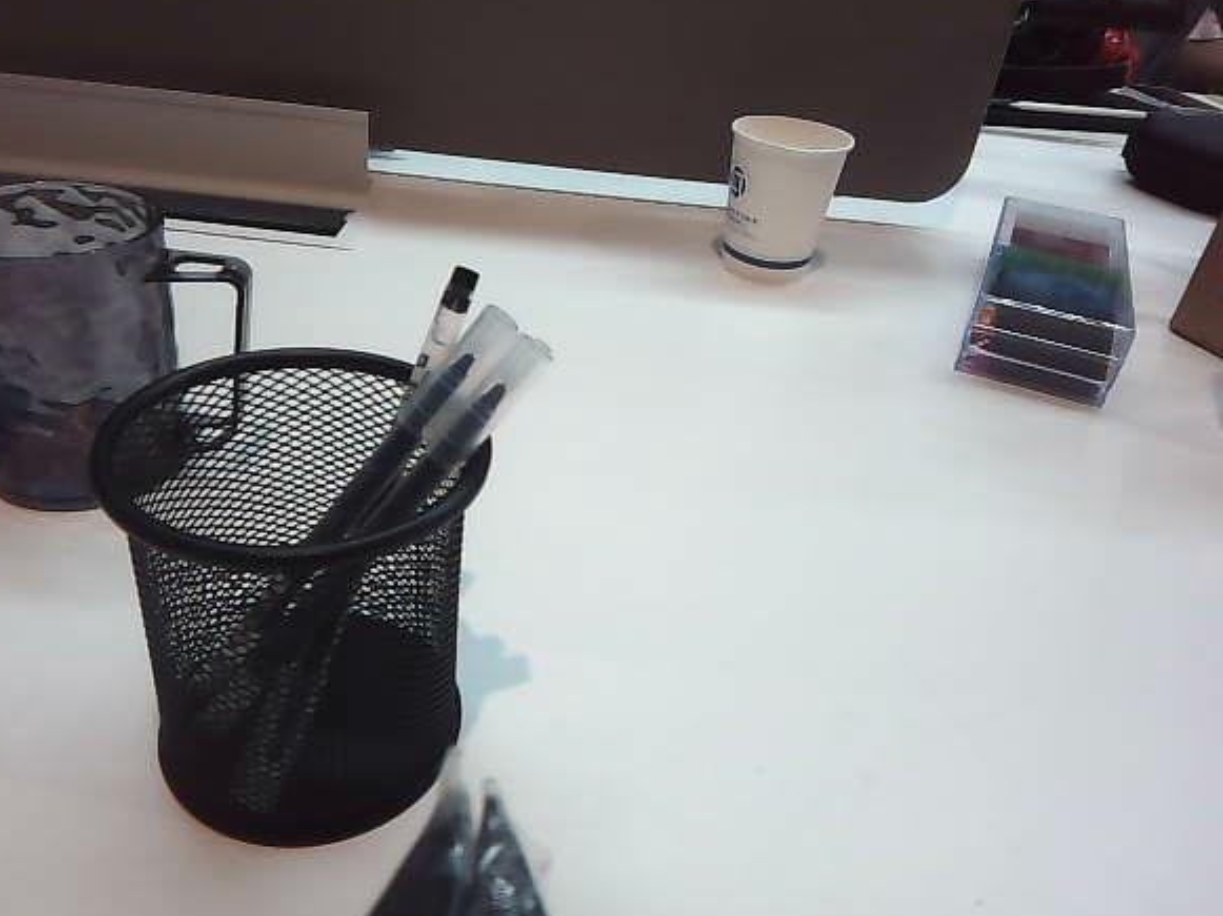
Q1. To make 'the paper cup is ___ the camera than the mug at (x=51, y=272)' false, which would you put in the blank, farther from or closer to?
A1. closer to

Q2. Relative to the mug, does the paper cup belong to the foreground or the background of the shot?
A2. the background

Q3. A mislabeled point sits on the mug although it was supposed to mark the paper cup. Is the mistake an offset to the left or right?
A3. left

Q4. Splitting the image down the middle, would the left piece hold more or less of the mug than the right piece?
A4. more

